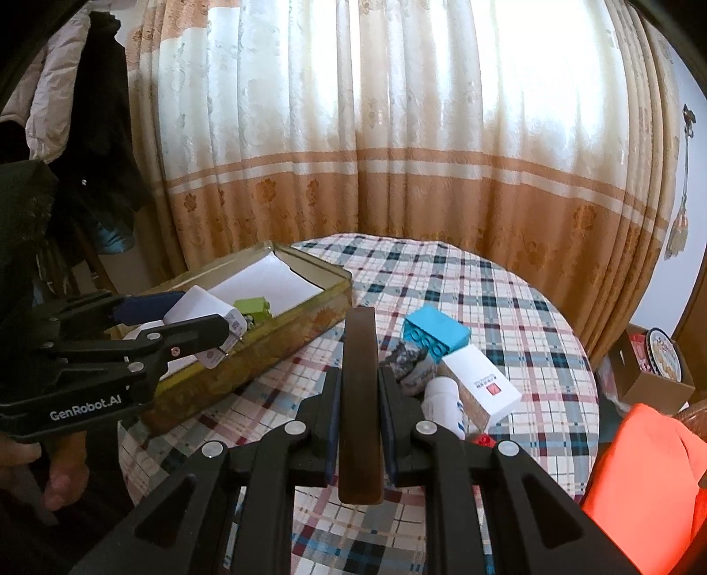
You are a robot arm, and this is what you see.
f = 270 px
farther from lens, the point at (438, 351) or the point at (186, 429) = point at (438, 351)
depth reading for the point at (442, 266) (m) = 0.43
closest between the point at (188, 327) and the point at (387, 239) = point at (188, 327)
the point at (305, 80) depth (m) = 0.52
